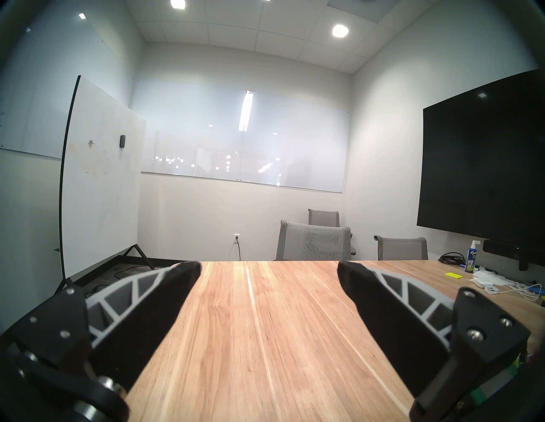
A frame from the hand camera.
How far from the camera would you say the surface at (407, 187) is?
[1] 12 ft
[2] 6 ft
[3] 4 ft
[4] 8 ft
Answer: [2]
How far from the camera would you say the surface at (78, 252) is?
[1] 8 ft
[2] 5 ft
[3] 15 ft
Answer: [2]
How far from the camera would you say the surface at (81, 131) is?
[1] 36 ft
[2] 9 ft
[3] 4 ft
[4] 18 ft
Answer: [3]
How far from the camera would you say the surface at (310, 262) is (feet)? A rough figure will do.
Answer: 3 ft
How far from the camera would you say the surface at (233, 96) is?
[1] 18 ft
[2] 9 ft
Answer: [2]
